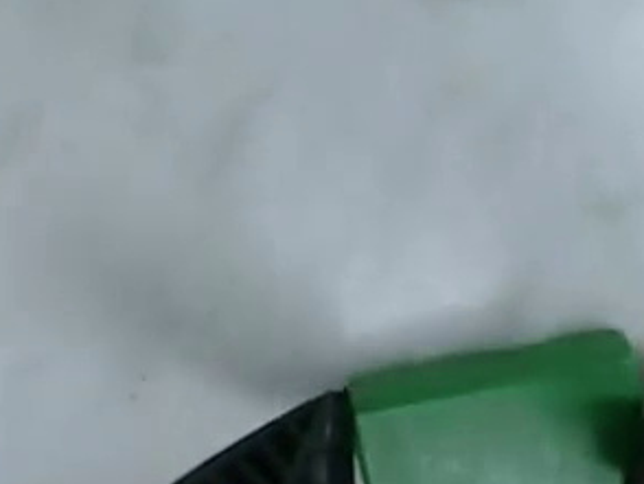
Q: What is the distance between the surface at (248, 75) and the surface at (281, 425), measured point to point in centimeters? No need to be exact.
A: Straight line: 4cm.
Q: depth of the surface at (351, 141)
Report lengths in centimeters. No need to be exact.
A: It's 11cm away.
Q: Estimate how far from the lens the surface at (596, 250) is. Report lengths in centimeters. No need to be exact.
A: It's roughly 11cm from the lens.
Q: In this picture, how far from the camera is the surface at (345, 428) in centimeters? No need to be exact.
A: Roughly 11cm.
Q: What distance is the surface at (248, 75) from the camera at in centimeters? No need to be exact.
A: Around 11cm.
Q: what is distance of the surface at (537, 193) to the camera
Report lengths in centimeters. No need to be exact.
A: It's roughly 11cm from the lens.
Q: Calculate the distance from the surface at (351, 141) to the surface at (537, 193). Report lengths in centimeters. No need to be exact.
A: About 2cm apart.
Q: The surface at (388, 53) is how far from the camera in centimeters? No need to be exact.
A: Looks like 11cm.
